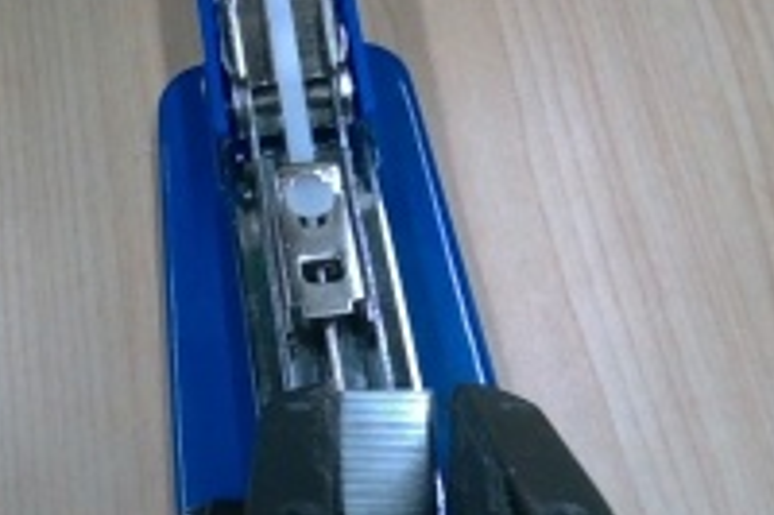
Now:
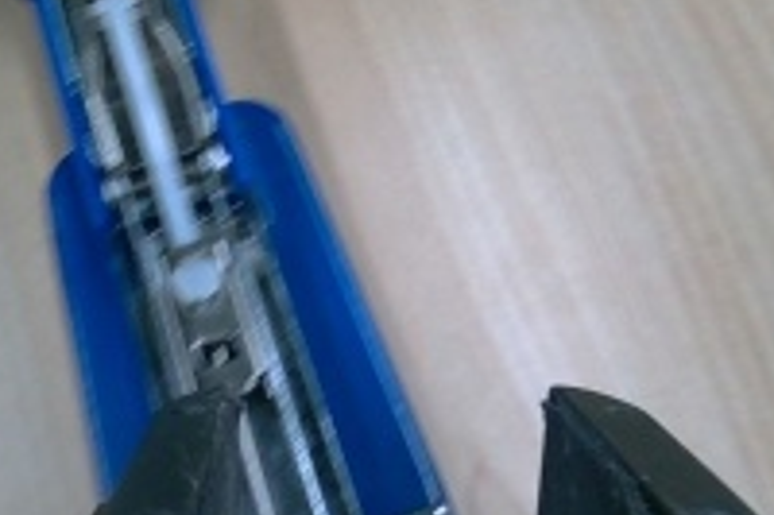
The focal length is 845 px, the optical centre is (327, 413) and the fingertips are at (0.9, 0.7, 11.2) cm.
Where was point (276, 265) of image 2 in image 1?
[382, 207]
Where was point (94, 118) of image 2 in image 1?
[231, 28]
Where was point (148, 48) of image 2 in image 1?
out of view
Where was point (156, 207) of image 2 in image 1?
[277, 123]
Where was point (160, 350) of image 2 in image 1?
[258, 265]
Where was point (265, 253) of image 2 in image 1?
[373, 193]
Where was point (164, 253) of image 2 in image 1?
[278, 169]
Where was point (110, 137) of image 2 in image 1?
[240, 50]
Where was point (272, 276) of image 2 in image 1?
[378, 215]
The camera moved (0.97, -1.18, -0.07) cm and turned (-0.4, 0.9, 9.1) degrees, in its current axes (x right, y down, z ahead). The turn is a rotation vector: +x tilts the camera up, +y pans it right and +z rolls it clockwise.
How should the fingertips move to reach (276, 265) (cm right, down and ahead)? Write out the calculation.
Match in image 1: (382, 207)
Lens distortion: small
Without the rotation = (382, 207) rotated by (0.4, -0.9, -9.1) degrees = (335, 196)
Disparity in y = 196 - 265 = -69 px
Pixels from centre = 196 - 413 = -217 px
Depth = (focal length · move down - pixels from centre · move ahead) / disparity = (845 · (-1.18) - (-217) · (-0.07)) / (-69) = (-997.1 - 15.19) / (-69) = -1012.29 / (-69) = 14.7 cm
Right of the camera = (x - centre x) · depth / focal length = (276 - 327) · 14.7 / 845 = -0.9 cm
Down from the camera = (y - centre y) · depth / focal length = (265 - 413) · 14.7 / 845 = -2.6 cm
From the fingertips = (right, down, depth) - fingertips = (-0.9, -2.6, 14.7) - (0.9, 0.7, 11.2) = (-1.8, -3.3, 3.5) cm
Between the fingers? no
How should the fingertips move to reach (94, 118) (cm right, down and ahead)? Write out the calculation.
Match in image 1: (231, 28)
Lens distortion: small
Without the rotation = (231, 28) rotated by (0.4, -0.9, -9.1) degrees = (157, 41)
Disparity in y = 41 - 118 = -77 px
Pixels from centre = 41 - 413 = -372 px
Depth = (focal length · move down - pixels from centre · move ahead) / disparity = (845 · (-1.18) - (-372) · (-0.07)) / (-77) = (-997.1 - 26.04) / (-77) = -1023.14 / (-77) = 13.3 cm
Right of the camera = (x - centre x) · depth / focal length = (94 - 327) · 13.3 / 845 = -3.7 cm
Down from the camera = (y - centre y) · depth / focal length = (118 - 413) · 13.3 / 845 = -4.6 cm
From the fingertips = (right, down, depth) - fingertips = (-3.7, -4.6, 13.3) - (0.9, 0.7, 11.2) = (-4.6, -5.3, 2.1) cm
Between the fingers? no
